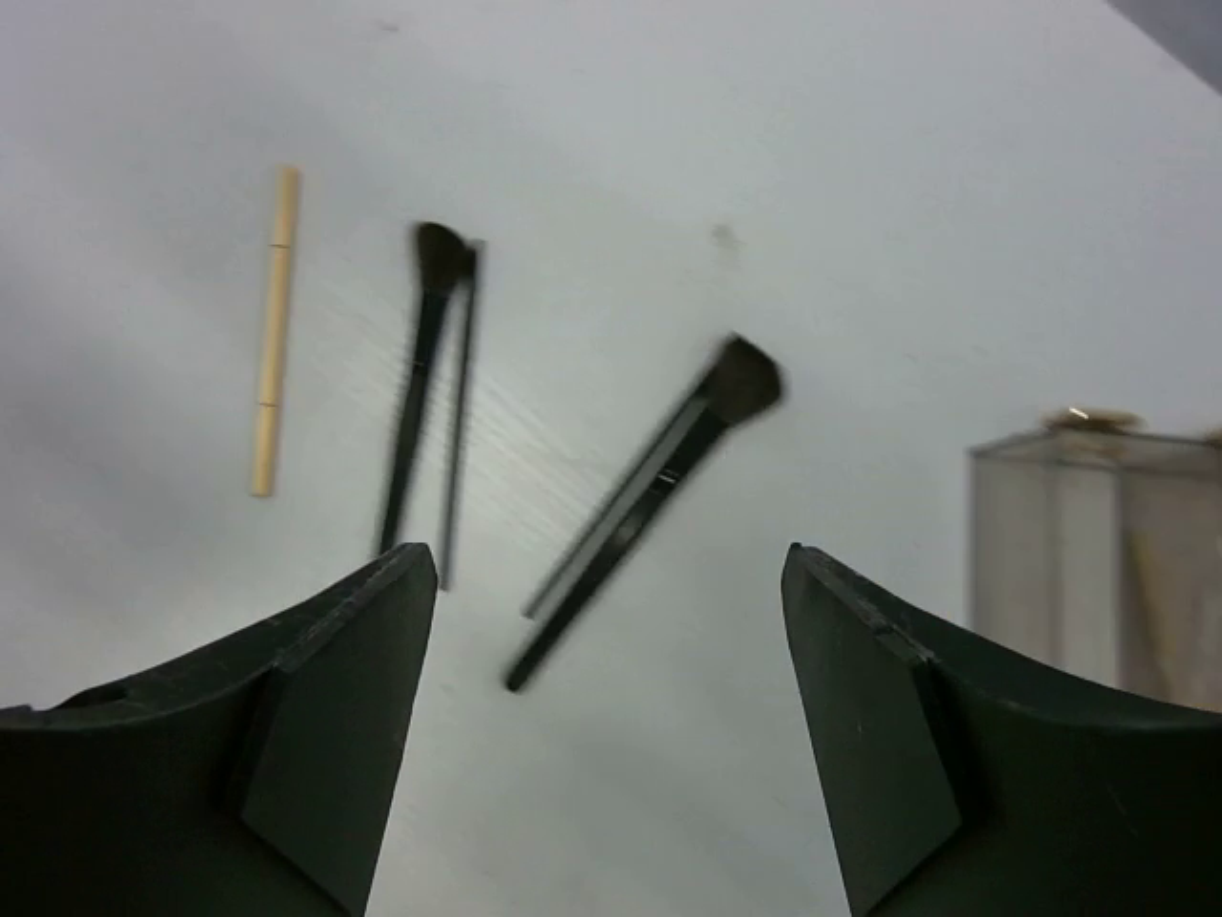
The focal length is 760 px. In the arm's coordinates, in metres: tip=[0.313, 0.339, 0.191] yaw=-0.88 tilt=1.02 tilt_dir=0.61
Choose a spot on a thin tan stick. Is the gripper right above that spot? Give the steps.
Thin tan stick: pixel (291, 180)
Where the gripper would land: (561, 570)
Error right in the image ≈ -0.125 m
Error up in the image ≈ 0.179 m
Image right, in the arm's axes = (cos(yaw), sin(yaw)) = (cos(-0.88), sin(-0.88)) = (0.637, -0.771)
Image up, in the arm's axes = (-sin(yaw), cos(yaw)) = (0.771, 0.637)
Move = error right × image right + error up × image up = -0.125 × (0.637, -0.771) + 0.179 × (0.771, 0.637) = (0.058, 0.210) m
Target = tip + move = (0.313, 0.339) + (0.058, 0.210) = (0.371, 0.549) m
Length of the move = √(0.058² + 0.210²) = 0.218 m
Lined up (within 0.02 m)? 0.218 ≥ 0.02, so no
